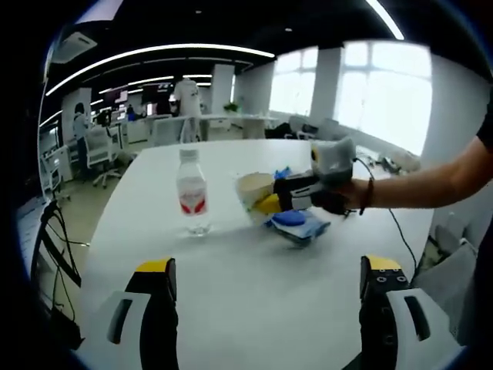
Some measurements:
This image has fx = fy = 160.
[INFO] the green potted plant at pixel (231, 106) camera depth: 334.8 cm
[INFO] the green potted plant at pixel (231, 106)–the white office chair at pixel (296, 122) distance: 153.2 cm
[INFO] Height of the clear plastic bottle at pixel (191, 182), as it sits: 17.0 cm
